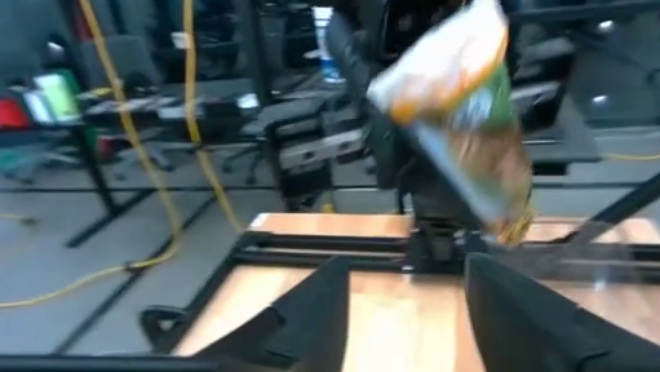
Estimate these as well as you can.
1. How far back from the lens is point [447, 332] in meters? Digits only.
0.543
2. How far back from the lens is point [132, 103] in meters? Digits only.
2.271
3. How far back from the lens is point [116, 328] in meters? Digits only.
2.067
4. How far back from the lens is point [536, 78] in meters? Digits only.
0.249
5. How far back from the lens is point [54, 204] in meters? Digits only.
3.548
